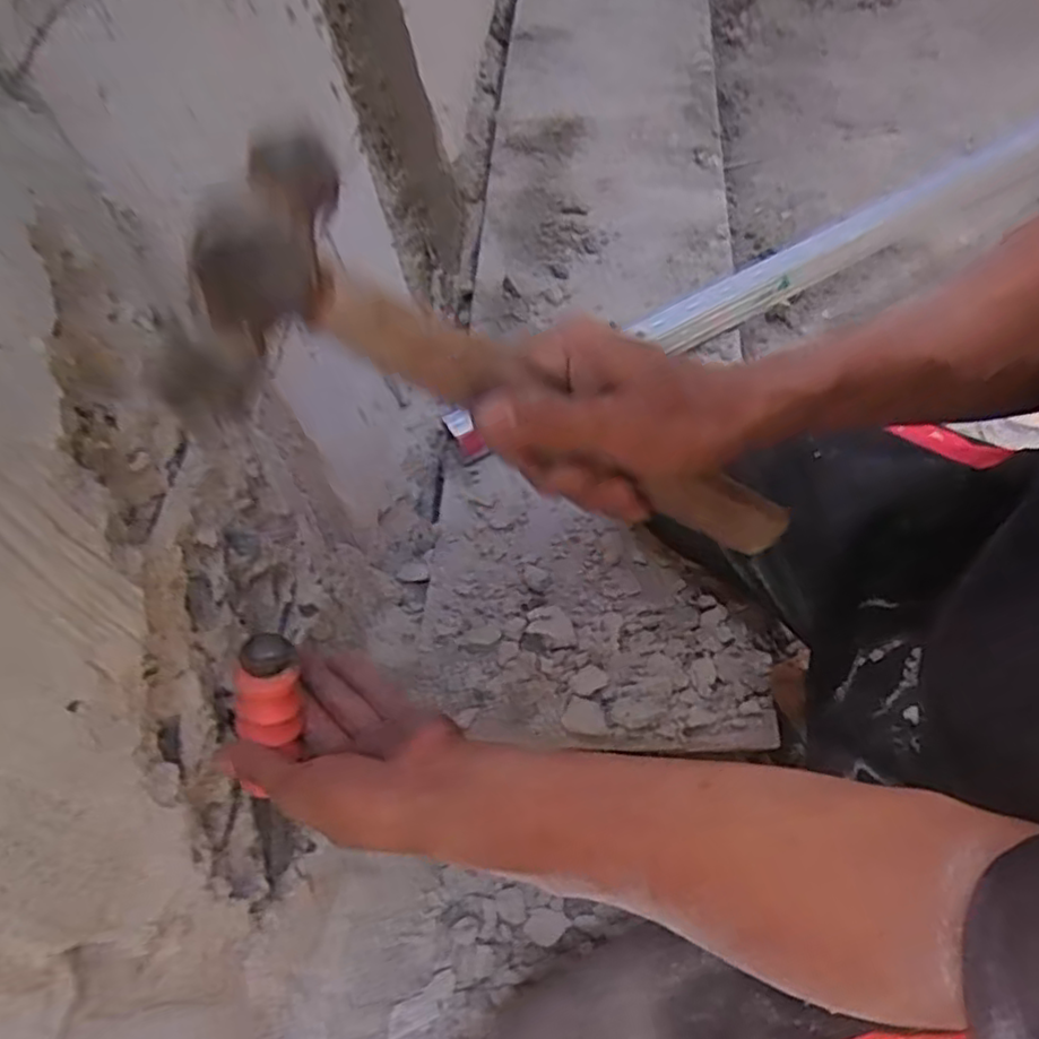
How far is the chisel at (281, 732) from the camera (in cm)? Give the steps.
Edge pixels: (269, 632), (269, 883)
Actual size parallel to the image plane ≈ 14.3 cm
Apparent size = 883 − 632 = 251 px
Focal length ≈ 760 px
Depth = focal length × actual size / apparent size = 760 × 14.3 / 251 = 43.3 cm
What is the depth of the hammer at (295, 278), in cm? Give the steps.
Edge pixels: (157, 365), (787, 517)
Actual size parallel to the image plane ≈ 28.6 cm
Apparent size = √((787 − 157)² + (517 − 365)²) = 648 px
Depth = focal length × actual size / apparent size = 760 × 28.6 / 648 = 33.5 cm
